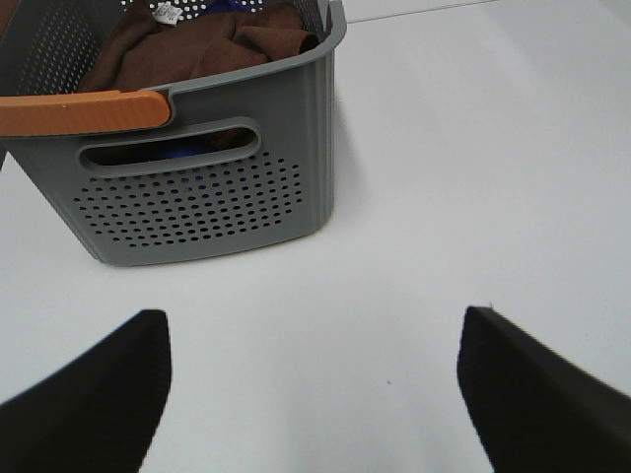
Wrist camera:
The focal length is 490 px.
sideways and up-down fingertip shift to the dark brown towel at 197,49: Left: 95 mm / up: 56 mm.
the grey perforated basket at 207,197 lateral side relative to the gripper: Left.
